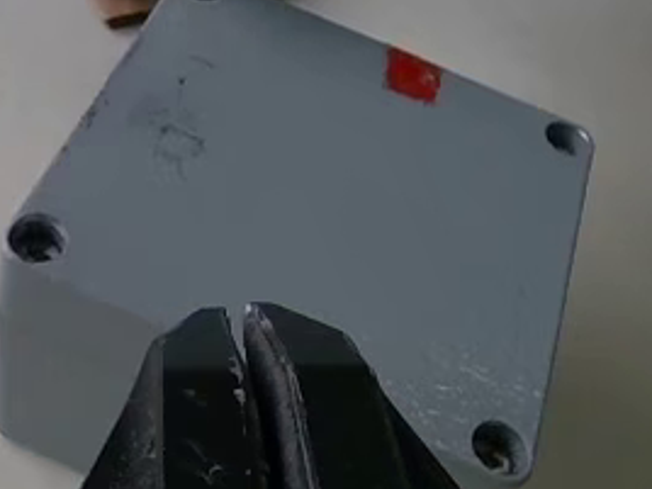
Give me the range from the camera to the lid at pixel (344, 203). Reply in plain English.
The depth of the lid at pixel (344, 203) is 14.4 cm.
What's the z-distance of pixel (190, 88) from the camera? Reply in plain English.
The z-distance from the camera to pixel (190, 88) is 15.3 cm.
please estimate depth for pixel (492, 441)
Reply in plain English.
Relative to the camera, pixel (492, 441) sits at a depth of 13.2 cm.
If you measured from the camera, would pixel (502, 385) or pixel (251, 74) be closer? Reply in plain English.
In the comparison between pixel (502, 385) and pixel (251, 74), the closer to the camera is pixel (502, 385).
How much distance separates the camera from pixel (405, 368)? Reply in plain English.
Pixel (405, 368) is at a depth of 13.1 cm.
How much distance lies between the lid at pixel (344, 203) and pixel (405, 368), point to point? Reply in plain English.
The lid at pixel (344, 203) and pixel (405, 368) sit about 2.7 cm from each other.
